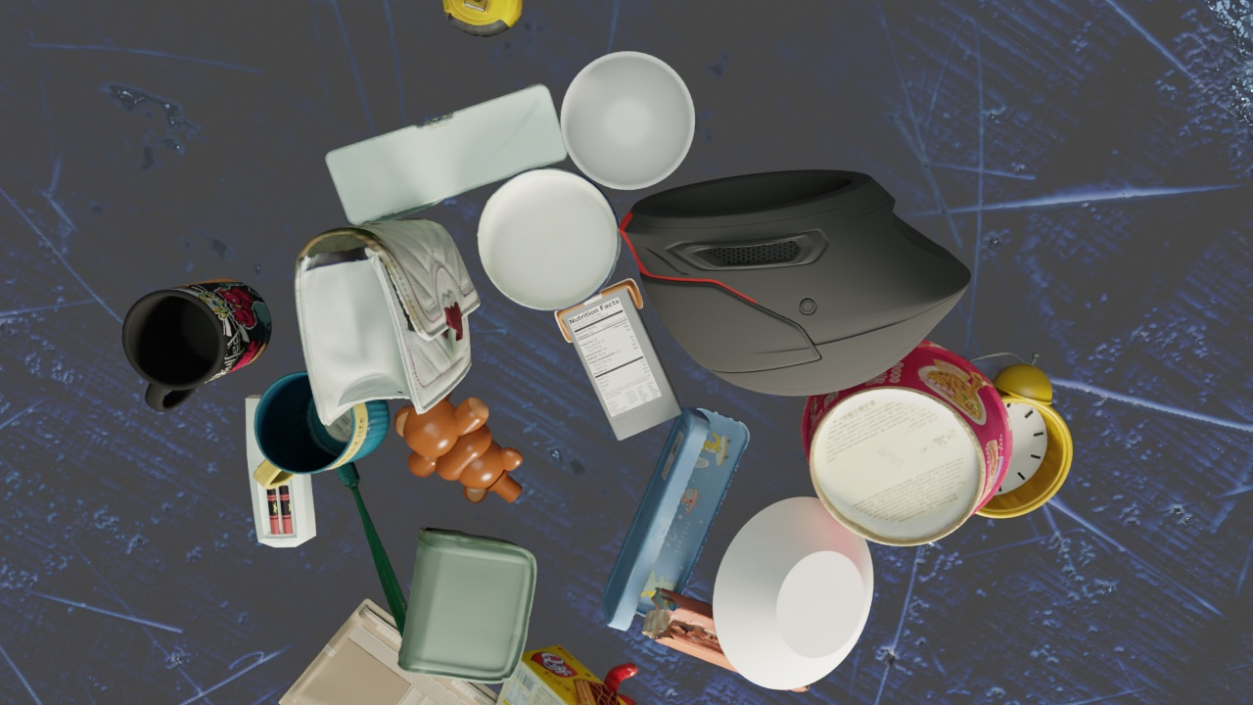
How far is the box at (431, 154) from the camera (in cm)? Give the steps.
Edge pixels: (336, 192), (558, 121)
Real size ~ 19.7 cm
Size in pixels = sqrt((558 - 336)**2 + (192 - 121)**2) = 233 px
Focal length ~ 900 px
Depth = focal length * real size / size in pixels = 900 * 19.7 / 233 = 76.1 cm
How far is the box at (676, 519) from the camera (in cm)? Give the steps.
Edge pixels: (718, 413), (622, 631)
Real size ~ 21.3 cm
Size in pixels = sqrt((718 - 622)**2 + (631 - 413)**2) = 238 px
Depth = focal length * real size / size in pixels = 900 * 21.3 / 238 = 80.5 cm
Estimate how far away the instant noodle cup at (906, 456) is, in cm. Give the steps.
Edge pixels: (817, 496), (1005, 404)
Real size ~ 17.6 cm
Size in pixels = sqrt((1005 - 817)**2 + (496 - 404)**2) = 209 px
Depth = focal length * real size / size in pixels = 900 * 17.6 / 209 = 75.8 cm
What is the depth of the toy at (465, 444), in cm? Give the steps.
Edge pixels: (407, 457), (522, 457)
Real size ~ 10.3 cm
Size in pixels = 522 - 407 = 115 px
Depth = focal length * real size / size in pixels = 900 * 10.3 / 115 = 80.6 cm
